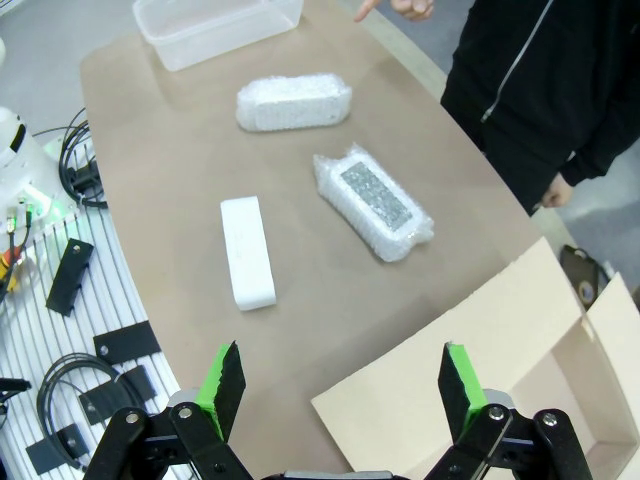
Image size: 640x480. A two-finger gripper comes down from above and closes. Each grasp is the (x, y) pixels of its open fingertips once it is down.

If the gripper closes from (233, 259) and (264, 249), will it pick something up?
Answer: No

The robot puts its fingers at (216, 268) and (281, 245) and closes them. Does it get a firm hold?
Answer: Yes

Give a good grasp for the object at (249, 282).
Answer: [[222, 259], [274, 249]]

